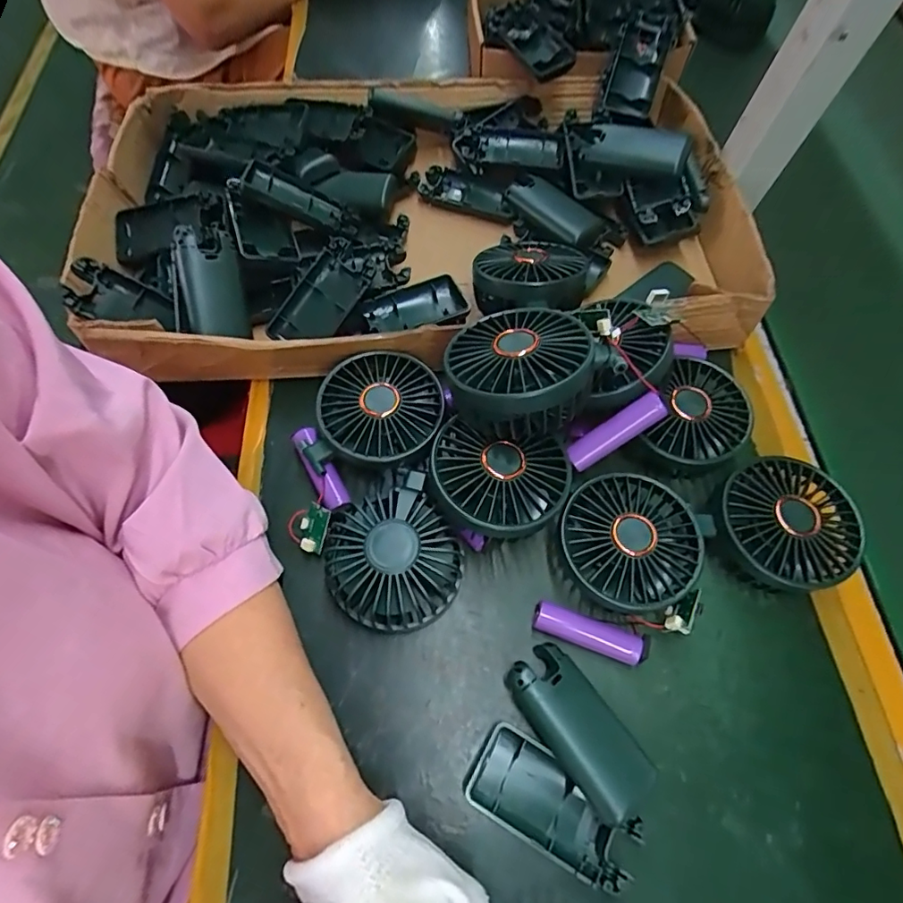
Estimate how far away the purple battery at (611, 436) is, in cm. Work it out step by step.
Edges: (570, 462), (663, 401)
Physical span ~ 7.0 cm
Span in pixels = sqrt((663 - 570)**2 + (462 - 401)**2) = 111 px
Focal length ~ 520 px
Distance = focal length * physical span / span in pixels = 520 * 7.0 / 111 = 32.8 cm
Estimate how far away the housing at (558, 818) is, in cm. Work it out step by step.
Edges: (471, 768), (633, 879)
Physical span ~ 11.1 cm
Span in pixels = sqrt((633 - 471)**2 + (879 - 768)**2) = 196 px
Distance = focal length * physical span / span in pixels = 520 * 11.1 / 196 = 29.4 cm
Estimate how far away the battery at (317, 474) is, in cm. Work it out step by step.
Edges: (301, 428), (339, 508)
Physical span ~ 6.3 cm
Span in pixels = sqrt((339 - 301)**2 + (508 - 428)**2) = 89 px
Distance = focal length * physical span / span in pixels = 520 * 6.3 / 89 = 36.8 cm
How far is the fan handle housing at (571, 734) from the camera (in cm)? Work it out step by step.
Edges: (517, 660), (635, 818)
Physical span ~ 11.5 cm
Span in pixels = sqrt((635 - 517)**2 + (818 - 660)**2) = 197 px
Distance = focal length * physical span / span in pixels = 520 * 11.5 / 197 = 30.4 cm
